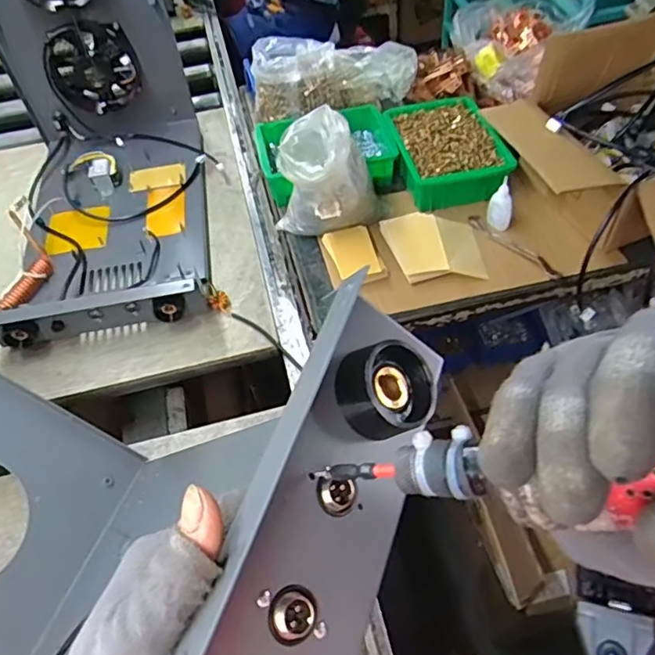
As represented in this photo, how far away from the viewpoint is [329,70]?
3.549ft

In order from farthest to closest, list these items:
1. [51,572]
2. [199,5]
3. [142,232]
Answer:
[199,5] → [142,232] → [51,572]

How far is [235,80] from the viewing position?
4.525 feet

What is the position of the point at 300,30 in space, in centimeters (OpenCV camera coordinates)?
(-8.3, -92.5, 173.8)

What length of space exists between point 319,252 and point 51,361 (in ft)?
1.527

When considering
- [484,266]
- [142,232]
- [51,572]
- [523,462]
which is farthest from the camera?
[142,232]

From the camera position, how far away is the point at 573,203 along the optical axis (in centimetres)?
92.8

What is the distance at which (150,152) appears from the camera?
1159 mm

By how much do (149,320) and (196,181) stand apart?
36.3cm

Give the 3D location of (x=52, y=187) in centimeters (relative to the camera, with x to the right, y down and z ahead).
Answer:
(-52.8, -26.9, 106.9)

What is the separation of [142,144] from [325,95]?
0.404 metres

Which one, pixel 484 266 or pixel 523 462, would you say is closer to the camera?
pixel 523 462

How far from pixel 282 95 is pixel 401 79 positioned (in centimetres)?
28.2

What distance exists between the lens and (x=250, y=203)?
1.078 metres

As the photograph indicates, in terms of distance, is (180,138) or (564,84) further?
(180,138)

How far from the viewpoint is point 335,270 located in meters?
0.907

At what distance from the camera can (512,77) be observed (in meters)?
1.132

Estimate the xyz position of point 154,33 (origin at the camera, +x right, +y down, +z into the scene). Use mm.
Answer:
(-327, -557, 1055)

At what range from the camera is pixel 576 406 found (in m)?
0.158

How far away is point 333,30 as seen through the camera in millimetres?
1784

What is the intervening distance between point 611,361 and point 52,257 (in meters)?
0.993

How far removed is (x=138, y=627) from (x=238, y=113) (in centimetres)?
124.0

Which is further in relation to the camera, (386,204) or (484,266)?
(386,204)
